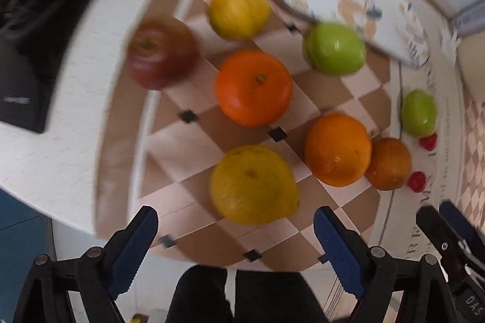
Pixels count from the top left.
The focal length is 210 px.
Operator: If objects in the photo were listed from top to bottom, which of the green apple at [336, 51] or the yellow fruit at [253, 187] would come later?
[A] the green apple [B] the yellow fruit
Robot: B
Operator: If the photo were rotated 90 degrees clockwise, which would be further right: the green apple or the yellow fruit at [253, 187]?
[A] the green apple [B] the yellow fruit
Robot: A
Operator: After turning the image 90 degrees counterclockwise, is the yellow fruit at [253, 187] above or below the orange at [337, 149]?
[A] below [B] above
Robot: A
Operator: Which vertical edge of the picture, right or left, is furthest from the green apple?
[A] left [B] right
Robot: A
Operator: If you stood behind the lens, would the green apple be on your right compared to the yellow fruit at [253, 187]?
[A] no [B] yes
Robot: B
